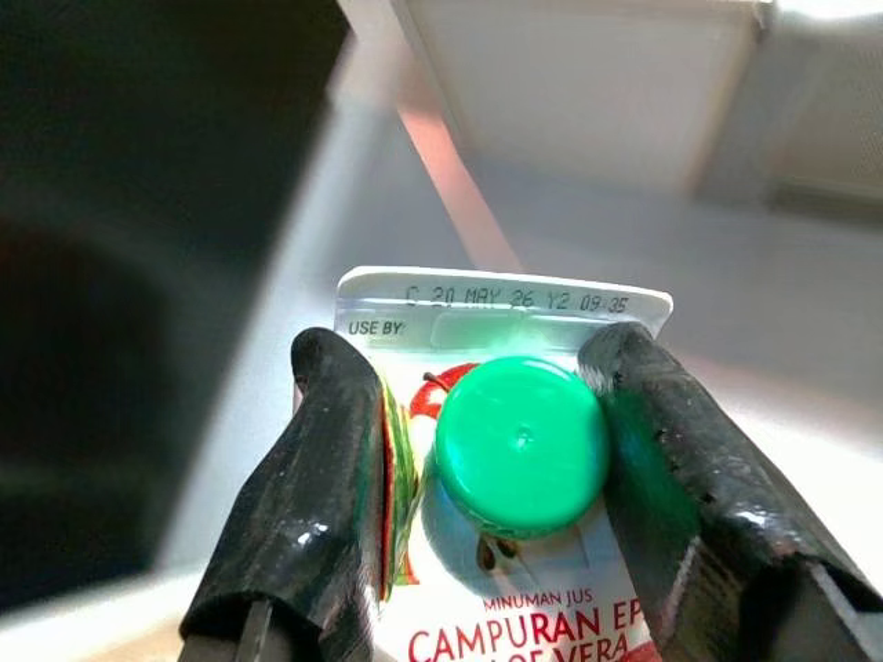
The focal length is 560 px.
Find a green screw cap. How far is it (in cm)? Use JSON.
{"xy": [522, 451], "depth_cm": 8.0}
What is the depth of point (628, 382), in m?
0.081
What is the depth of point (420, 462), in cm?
8.8
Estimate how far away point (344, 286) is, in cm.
9.7
